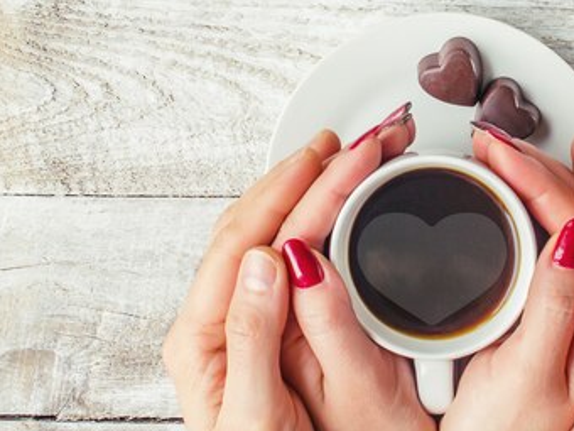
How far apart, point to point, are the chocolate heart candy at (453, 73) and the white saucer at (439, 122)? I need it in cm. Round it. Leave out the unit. 3
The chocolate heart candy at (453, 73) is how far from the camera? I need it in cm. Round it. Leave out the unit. 61
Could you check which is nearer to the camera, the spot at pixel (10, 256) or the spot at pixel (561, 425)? spot at pixel (561, 425)
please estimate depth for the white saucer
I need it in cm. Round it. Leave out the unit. 64
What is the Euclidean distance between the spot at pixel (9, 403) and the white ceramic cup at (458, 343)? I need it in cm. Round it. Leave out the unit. 24
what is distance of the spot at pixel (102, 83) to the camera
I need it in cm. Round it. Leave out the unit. 69
